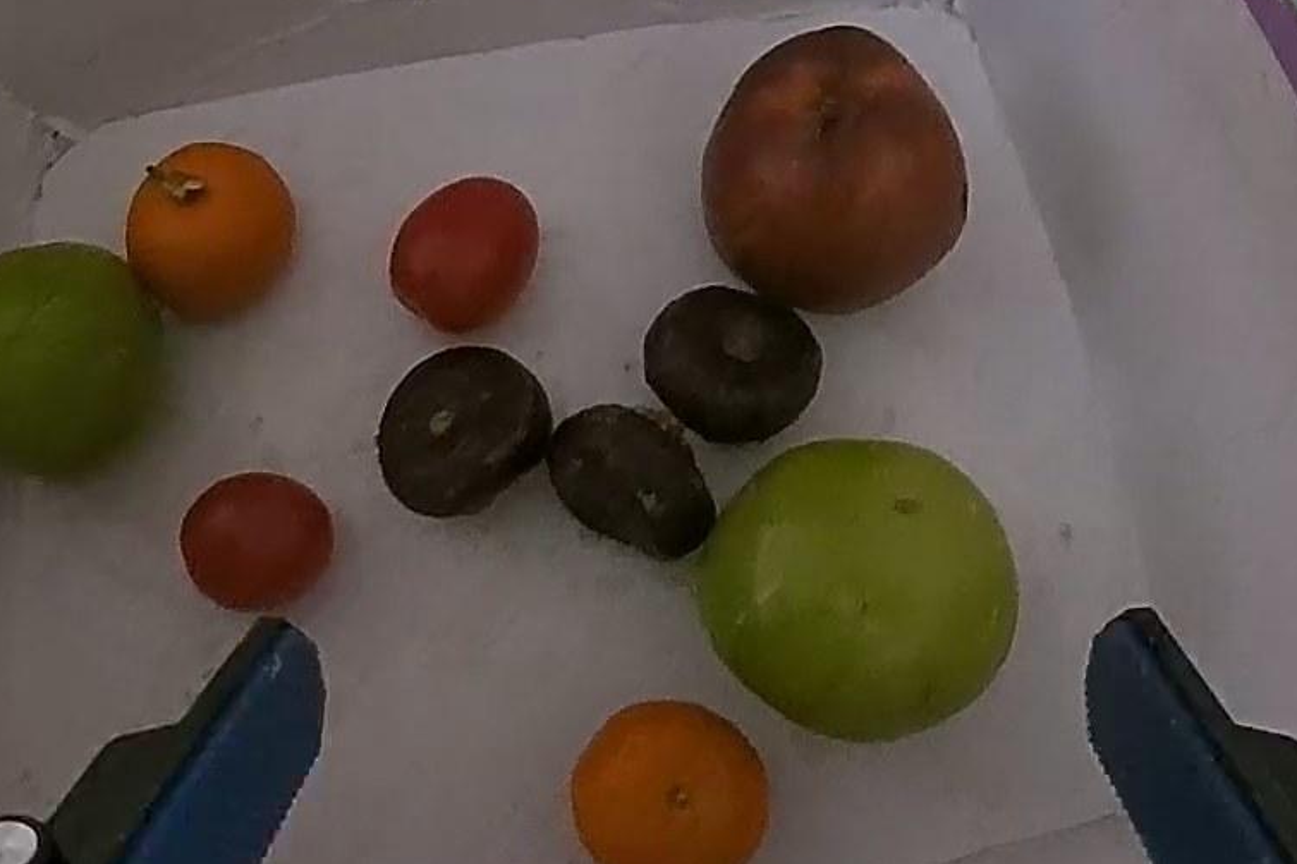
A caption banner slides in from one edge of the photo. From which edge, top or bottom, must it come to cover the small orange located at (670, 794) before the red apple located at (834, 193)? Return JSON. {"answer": "bottom"}
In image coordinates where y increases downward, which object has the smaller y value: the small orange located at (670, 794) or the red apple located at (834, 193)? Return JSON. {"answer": "the red apple"}
